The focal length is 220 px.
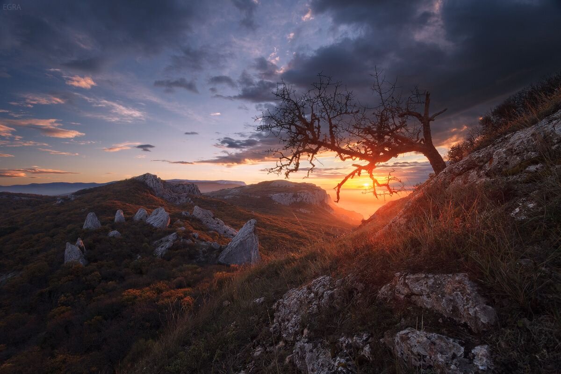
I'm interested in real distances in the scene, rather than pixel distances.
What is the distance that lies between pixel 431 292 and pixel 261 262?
27.0 feet

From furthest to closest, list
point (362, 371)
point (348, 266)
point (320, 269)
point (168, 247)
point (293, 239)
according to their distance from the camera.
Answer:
point (293, 239)
point (168, 247)
point (320, 269)
point (348, 266)
point (362, 371)

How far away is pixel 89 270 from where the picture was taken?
51.7ft

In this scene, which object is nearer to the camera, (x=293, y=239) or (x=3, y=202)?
(x=293, y=239)

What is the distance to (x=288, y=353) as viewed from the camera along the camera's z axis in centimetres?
357

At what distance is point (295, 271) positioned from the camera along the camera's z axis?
670 centimetres

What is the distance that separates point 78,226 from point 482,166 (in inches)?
1359

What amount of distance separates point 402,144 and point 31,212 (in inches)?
2169

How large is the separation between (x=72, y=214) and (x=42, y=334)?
27326 mm

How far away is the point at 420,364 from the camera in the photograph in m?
2.19

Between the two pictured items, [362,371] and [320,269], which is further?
[320,269]

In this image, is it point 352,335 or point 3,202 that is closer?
point 352,335

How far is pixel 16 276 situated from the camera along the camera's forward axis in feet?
53.5

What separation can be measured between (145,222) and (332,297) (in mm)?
28282

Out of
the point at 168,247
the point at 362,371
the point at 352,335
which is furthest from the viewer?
the point at 168,247

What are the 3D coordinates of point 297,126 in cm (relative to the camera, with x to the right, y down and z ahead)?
(79, -279, 1038)

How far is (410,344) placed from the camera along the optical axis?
2.36 metres

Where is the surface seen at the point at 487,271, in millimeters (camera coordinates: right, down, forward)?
(2276, 934, 2461)

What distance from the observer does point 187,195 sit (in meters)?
57.1

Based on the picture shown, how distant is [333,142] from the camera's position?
10719 millimetres

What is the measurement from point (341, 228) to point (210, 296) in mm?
59755

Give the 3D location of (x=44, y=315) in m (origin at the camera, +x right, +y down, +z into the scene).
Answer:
(-12.90, 7.04, 12.23)

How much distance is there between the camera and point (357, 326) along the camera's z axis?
3043 mm
